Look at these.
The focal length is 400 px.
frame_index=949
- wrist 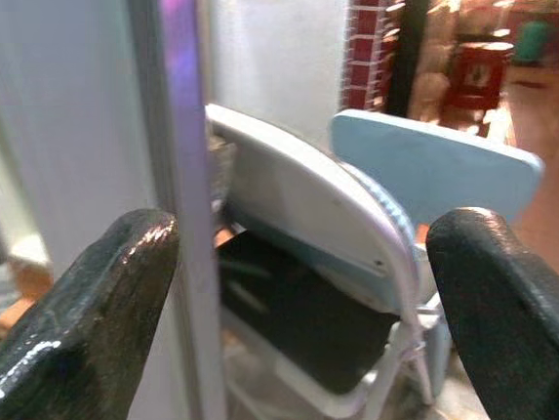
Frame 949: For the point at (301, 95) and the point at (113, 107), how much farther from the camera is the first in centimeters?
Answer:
My estimate is 69.3 centimetres.
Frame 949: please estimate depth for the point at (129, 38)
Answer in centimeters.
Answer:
Its depth is about 22.7 centimetres.
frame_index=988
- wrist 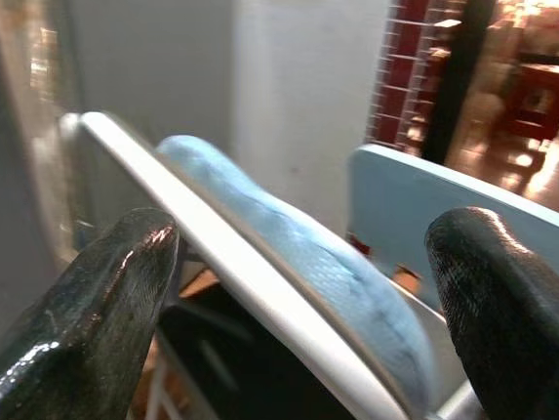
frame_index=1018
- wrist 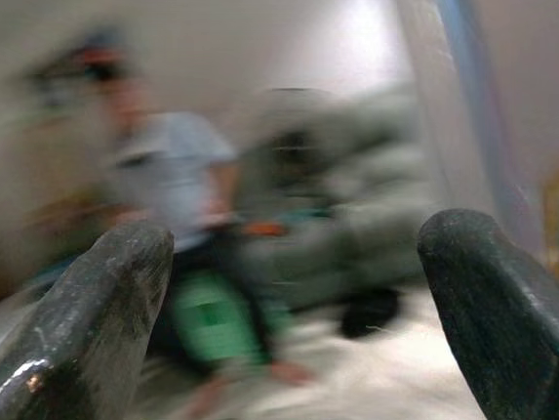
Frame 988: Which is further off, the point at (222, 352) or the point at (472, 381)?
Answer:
The point at (222, 352) is farther.
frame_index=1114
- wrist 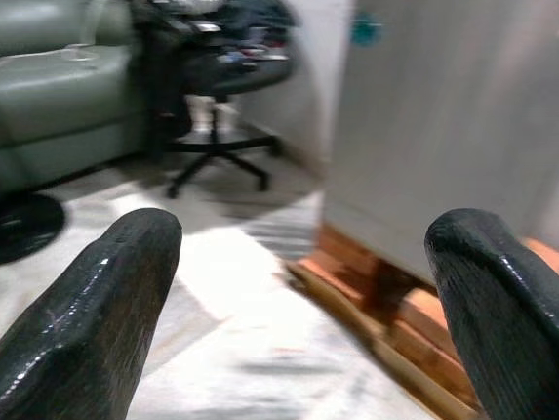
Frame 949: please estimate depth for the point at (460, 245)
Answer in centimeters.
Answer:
It's 8.8 centimetres away.
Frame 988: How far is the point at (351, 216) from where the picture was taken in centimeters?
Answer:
The camera is 72.2 centimetres from the point at (351, 216).
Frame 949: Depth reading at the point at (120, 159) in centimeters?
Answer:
Approximately 26.1 centimetres.
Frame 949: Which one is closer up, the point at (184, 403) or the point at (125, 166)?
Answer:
The point at (125, 166) is in front.
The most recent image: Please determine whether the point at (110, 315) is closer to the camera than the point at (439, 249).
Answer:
Yes.
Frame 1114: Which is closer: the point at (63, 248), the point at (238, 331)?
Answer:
The closer one is the point at (238, 331).
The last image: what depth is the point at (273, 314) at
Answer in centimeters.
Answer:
Somewhere near 101.9 centimetres.
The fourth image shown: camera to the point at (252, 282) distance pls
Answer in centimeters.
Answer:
About 110.8 centimetres from the camera.
